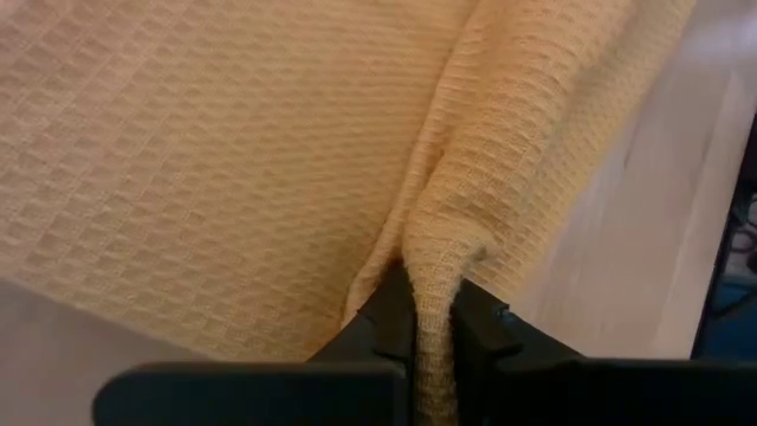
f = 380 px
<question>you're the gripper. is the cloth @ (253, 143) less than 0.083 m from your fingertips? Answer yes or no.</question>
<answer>yes</answer>
